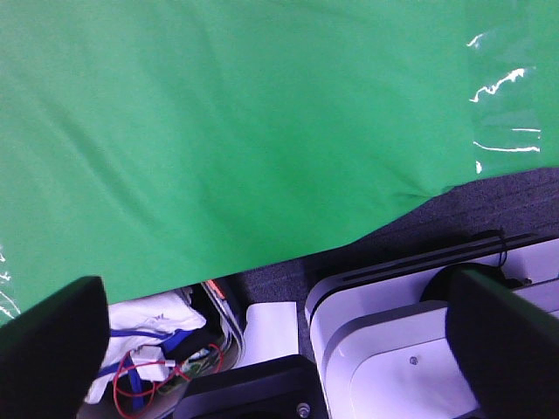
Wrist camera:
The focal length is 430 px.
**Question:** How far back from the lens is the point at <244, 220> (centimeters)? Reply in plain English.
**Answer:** The point at <244, 220> appears at a camera distance of 32.0cm.

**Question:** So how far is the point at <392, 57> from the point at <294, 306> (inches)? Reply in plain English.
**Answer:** The distance separating the point at <392, 57> and the point at <294, 306> is roughly 34.8in.

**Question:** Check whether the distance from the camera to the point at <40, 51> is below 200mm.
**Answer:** no

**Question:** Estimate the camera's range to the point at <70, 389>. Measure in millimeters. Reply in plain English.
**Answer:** The point at <70, 389> sits 100mm from the camera.

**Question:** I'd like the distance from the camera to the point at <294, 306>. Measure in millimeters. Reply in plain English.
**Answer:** The point at <294, 306> sits 1109mm from the camera.

